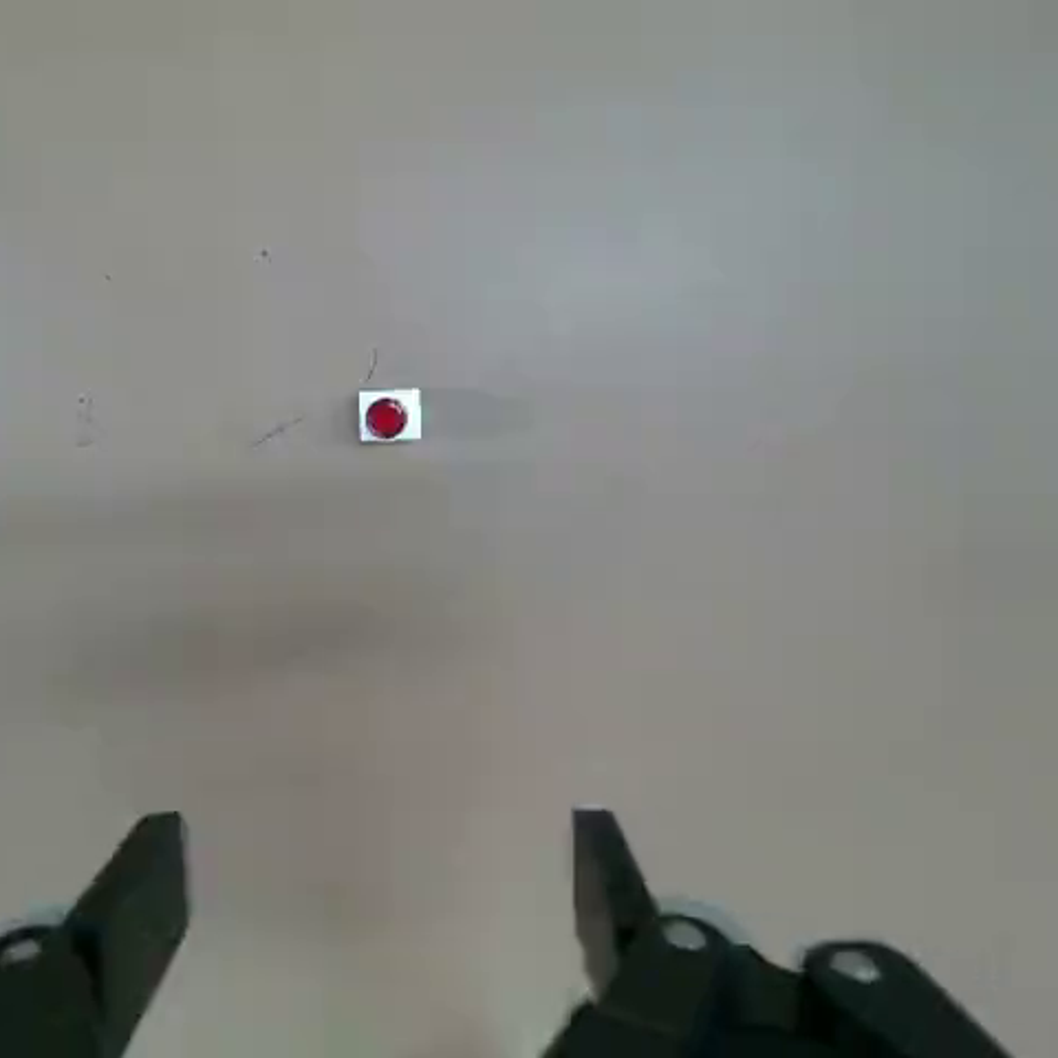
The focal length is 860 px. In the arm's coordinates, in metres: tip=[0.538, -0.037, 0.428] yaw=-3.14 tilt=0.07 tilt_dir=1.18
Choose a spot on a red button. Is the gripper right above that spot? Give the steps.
Red button: pixel (389, 417)
Spot straight below the gripper: (438, 501)
Error right in the image: about -0.027 m
Error up in the image: about 0.059 m
Image right, in the arm's axes = (cos(yaw), sin(yaw)) = (cos(-3.14), sin(-3.14)) = (-1.000, -0.002)
Image up, in the arm's axes = (-sin(yaw), cos(yaw)) = (0.002, -1.000)
Move = error right * image right + error up * image up = -0.027 * (-1.000, -0.002) + 0.059 * (0.002, -1.000) = (0.027, -0.059) m
New position = tip + move = (0.538, -0.037) + (0.027, -0.059) = (0.565, -0.096) m
Distance to move = sqrt(0.027^2 + (-0.059)^2) = 0.065 m
Lined up (within 0.02 m)? 0.065 >= 0.02, so no
